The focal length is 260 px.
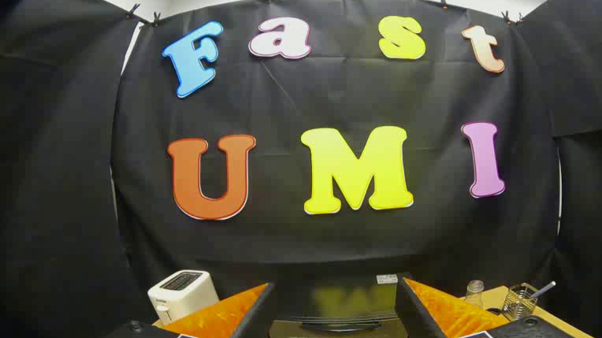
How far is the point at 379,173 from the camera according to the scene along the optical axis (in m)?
0.709

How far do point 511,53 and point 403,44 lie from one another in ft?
1.607

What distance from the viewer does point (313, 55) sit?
76.6 centimetres

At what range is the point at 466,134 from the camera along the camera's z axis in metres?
0.676

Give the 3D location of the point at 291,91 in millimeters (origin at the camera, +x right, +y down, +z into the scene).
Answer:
(-37, -279, 762)

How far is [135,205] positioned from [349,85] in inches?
32.51

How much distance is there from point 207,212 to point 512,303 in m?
0.899

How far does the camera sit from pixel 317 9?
2.568 ft

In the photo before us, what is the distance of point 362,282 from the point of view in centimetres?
49.8

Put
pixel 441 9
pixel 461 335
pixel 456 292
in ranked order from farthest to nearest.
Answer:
pixel 441 9, pixel 456 292, pixel 461 335

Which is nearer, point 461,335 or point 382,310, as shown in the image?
point 461,335

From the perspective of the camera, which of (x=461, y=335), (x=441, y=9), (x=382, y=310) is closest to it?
(x=461, y=335)

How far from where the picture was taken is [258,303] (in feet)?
0.381

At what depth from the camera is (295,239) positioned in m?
0.696

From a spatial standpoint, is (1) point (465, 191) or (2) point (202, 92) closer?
(1) point (465, 191)

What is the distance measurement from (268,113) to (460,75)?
672 mm

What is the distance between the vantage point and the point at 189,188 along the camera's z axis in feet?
2.392

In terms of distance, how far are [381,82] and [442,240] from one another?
0.607 m

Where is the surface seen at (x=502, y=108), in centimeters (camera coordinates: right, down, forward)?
(68.9, -25.4, 64.7)

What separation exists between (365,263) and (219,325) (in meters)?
0.657

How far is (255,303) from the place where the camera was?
4.55 inches

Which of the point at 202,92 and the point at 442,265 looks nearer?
the point at 442,265

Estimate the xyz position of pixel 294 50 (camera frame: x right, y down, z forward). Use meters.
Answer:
(-0.036, -0.452, 0.766)
